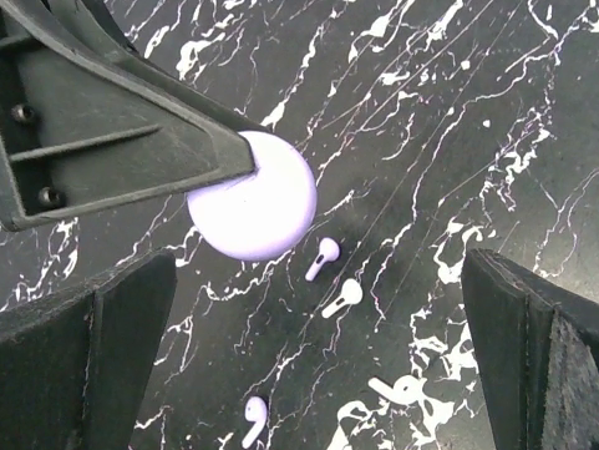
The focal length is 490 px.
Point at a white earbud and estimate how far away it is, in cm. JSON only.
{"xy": [257, 411], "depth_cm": 32.6}
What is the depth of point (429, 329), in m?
0.306
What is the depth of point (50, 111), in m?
0.171
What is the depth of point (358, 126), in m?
0.366
